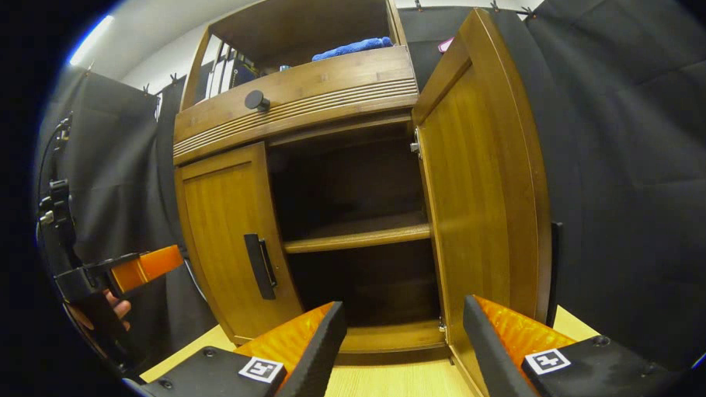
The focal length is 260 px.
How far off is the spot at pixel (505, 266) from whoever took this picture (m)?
~0.150 metres

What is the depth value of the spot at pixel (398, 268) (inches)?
~29.0 inches

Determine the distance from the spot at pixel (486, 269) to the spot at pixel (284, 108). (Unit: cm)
~40.0 centimetres

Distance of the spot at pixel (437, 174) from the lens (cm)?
~30.1 centimetres

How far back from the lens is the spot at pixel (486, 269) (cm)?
~18.7 centimetres

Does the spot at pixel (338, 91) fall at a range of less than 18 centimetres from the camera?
no

